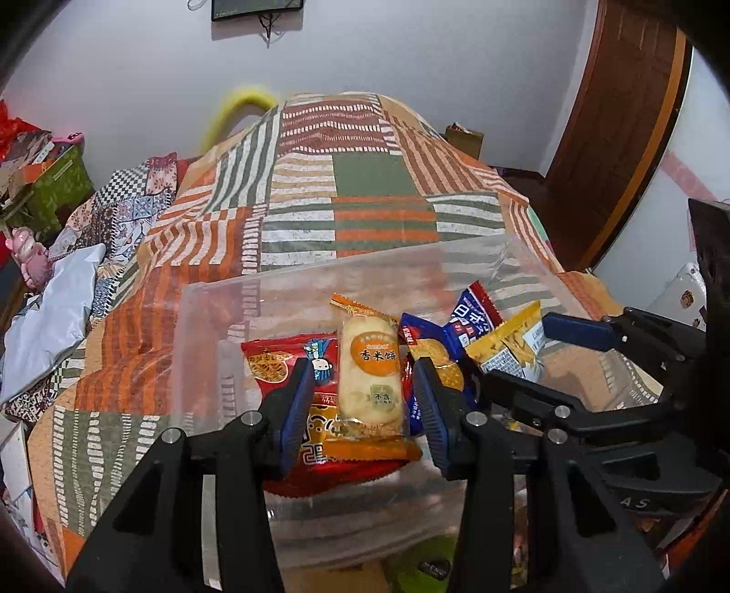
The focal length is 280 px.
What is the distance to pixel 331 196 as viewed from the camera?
13.05 inches

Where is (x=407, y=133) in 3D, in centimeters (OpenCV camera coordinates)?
(7.6, -29.4, 44.8)

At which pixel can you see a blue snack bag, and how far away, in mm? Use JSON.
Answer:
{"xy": [470, 314], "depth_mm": 191}

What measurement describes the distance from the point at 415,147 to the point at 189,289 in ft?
1.375

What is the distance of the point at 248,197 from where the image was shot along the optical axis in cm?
31.9

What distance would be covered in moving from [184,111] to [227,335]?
54.91 inches

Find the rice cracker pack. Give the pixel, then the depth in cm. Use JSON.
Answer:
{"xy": [369, 378], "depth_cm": 14.4}

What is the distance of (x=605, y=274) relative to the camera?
100.2 centimetres

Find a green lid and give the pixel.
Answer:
[424, 561]

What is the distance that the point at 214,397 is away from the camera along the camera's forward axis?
0.161 m

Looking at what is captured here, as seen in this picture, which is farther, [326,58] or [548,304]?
[326,58]

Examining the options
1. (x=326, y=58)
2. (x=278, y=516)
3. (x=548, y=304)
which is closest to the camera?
(x=278, y=516)

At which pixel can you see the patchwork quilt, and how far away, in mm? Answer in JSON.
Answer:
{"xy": [365, 182], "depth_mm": 357}

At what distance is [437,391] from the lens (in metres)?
0.092

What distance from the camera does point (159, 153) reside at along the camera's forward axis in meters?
1.021

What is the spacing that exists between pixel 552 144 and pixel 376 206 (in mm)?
2241

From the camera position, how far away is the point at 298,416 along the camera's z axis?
0.084 metres

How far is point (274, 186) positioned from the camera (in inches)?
13.08

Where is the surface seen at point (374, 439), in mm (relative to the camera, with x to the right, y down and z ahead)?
(4, 72, 126)

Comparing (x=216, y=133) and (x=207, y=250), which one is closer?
(x=207, y=250)

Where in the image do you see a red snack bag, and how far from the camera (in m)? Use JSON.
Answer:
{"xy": [278, 365], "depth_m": 0.168}

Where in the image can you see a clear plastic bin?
(205,329)

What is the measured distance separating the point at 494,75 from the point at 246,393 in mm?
1903
